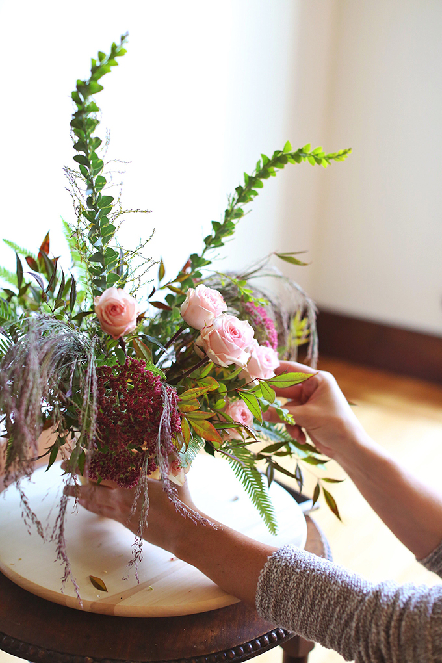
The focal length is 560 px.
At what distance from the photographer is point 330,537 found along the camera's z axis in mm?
1803

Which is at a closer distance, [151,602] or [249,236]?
[151,602]

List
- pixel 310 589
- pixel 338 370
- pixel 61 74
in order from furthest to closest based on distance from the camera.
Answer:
pixel 338 370, pixel 61 74, pixel 310 589

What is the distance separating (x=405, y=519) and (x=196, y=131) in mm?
1786

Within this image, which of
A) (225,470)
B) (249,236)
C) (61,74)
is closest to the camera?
(225,470)

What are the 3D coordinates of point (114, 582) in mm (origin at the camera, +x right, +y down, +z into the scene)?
(-144, 336, 752)

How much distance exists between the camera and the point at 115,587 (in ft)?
2.43

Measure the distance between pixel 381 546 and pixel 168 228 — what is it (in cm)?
137

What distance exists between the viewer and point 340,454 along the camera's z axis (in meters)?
0.96

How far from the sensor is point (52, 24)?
5.16ft

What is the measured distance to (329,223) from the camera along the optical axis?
131 inches

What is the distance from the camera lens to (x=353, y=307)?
11.0ft

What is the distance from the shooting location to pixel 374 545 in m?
1.77

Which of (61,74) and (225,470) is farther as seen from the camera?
(61,74)

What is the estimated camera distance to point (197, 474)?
104cm

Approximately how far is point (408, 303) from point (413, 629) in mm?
2724

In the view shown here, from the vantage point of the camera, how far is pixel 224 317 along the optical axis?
2.33 feet

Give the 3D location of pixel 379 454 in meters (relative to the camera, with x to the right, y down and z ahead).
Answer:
(0.26, 0.20, 0.91)

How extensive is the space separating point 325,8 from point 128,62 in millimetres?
1530

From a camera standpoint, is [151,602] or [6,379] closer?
[6,379]

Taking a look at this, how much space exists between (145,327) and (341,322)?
104 inches

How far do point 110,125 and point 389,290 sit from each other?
195 centimetres

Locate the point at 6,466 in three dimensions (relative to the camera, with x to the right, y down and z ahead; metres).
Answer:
(-0.21, 0.13, 0.55)
